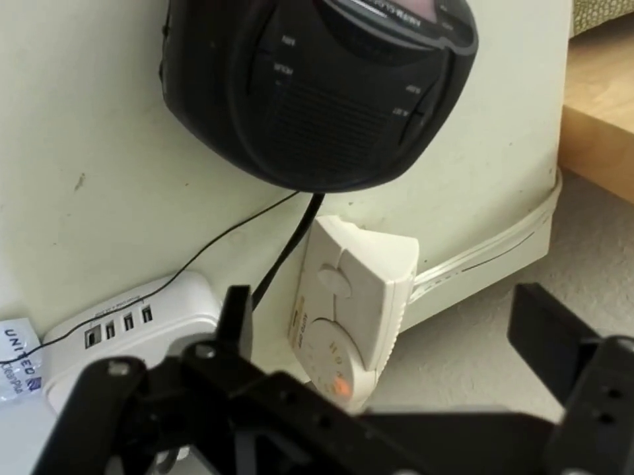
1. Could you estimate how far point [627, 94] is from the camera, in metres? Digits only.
0.348
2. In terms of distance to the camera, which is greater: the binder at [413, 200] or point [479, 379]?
Binder not visible.
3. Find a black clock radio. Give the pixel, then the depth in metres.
[323, 92], 0.201 meters
